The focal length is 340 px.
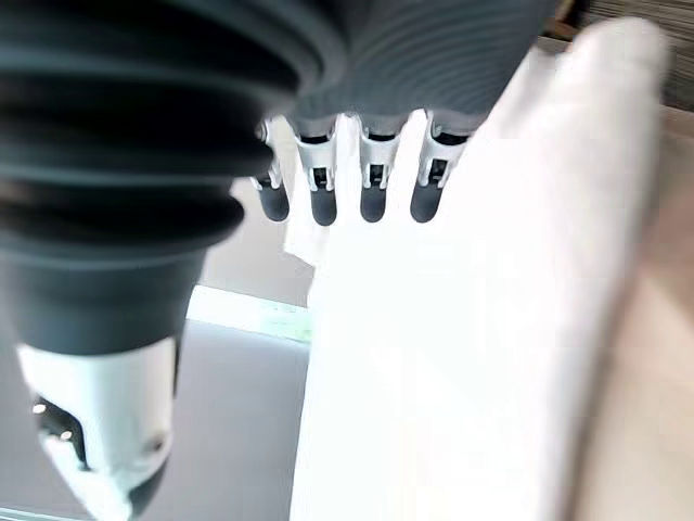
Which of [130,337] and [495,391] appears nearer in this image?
[130,337]

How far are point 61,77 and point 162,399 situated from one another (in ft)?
0.244

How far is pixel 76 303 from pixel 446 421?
1.042 feet

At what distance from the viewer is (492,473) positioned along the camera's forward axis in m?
0.253

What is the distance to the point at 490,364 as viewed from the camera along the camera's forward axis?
0.277 meters

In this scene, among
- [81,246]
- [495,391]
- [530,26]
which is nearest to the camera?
[81,246]

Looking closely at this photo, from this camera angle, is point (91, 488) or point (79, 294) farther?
point (91, 488)

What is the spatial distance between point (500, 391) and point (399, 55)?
0.848 ft

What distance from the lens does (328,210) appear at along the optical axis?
0.614ft

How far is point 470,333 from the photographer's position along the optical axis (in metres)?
0.305

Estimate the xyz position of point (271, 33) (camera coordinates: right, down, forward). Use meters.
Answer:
(-0.009, -0.038, 0.053)

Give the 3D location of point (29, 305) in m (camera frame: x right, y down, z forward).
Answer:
(-0.055, 0.005, 0.063)

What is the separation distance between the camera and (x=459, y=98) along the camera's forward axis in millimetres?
95

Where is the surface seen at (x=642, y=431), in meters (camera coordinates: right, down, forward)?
(0.175, 0.085, 0.189)

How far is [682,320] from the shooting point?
0.199 metres

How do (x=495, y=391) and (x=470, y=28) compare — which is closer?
(x=470, y=28)

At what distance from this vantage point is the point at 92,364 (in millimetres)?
72

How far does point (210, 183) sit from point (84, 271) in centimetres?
2.7

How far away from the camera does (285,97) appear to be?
0.066m

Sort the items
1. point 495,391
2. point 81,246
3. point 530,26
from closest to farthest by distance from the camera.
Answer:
point 81,246, point 530,26, point 495,391

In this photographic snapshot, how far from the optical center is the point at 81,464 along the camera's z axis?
0.089 meters

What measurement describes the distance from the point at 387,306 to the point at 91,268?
1.408 feet
